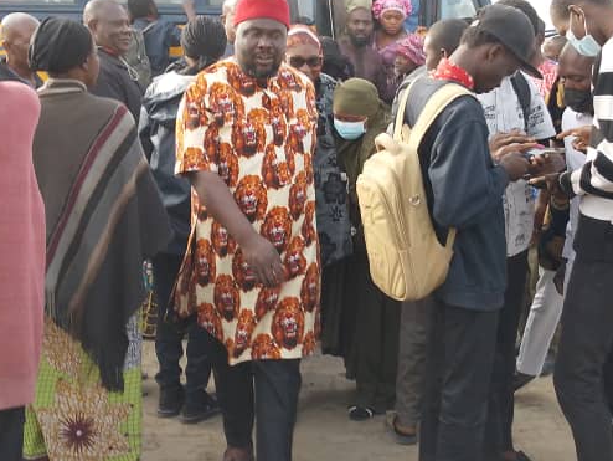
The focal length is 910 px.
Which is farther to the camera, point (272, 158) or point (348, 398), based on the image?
point (348, 398)

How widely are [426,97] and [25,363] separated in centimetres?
163

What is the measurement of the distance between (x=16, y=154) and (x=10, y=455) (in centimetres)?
73

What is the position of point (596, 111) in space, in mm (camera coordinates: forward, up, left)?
(2994, 396, -965)

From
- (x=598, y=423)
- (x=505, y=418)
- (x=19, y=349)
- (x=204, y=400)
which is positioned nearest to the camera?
(x=19, y=349)

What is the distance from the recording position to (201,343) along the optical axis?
456 centimetres

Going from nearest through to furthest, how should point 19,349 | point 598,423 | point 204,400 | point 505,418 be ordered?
point 19,349
point 598,423
point 505,418
point 204,400

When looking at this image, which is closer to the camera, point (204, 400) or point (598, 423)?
point (598, 423)

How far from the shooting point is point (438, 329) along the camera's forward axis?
3324 mm

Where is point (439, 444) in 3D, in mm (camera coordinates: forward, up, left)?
(3274, -744, -470)

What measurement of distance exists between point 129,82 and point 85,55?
1447mm

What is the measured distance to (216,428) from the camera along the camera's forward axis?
4.58 m

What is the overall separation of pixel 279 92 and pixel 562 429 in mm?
2281

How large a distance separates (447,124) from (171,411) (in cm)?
241

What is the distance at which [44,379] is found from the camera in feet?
11.4

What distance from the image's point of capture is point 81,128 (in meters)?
3.18

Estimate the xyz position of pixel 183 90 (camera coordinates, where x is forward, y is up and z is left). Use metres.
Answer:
(4.04, 0.62, 0.55)

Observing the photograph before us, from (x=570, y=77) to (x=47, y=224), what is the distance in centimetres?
218

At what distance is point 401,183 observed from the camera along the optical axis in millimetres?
3086

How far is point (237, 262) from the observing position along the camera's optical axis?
11.5 feet

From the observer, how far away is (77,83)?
128 inches

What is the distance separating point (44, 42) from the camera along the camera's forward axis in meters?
3.21

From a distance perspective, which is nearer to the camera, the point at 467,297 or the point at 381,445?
the point at 467,297
